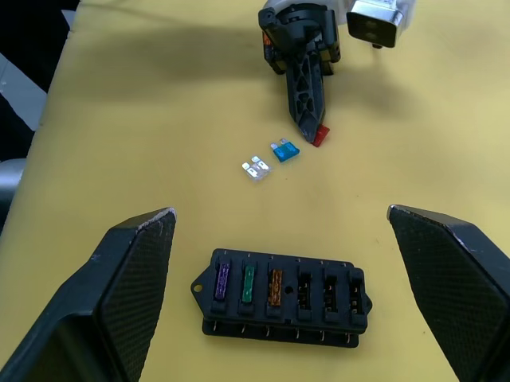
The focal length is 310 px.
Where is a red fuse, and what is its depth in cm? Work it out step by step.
Pixel: (319, 135)
Edges: (314, 146), (325, 126)
Span in pixels = sqrt((325 - 314)**2 + (146 - 126)**2) = 23 px
Physical span ~ 1.9 cm
Distance = focal length * physical span / span in pixels = 310 * 1.9 / 23 = 25.6 cm
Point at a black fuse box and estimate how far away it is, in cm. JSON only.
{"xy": [282, 308], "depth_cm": 16.8}
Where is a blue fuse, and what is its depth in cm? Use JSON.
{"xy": [284, 150], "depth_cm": 24.7}
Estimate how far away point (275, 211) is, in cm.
22.6
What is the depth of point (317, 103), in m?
0.256
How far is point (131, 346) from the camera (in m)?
0.067
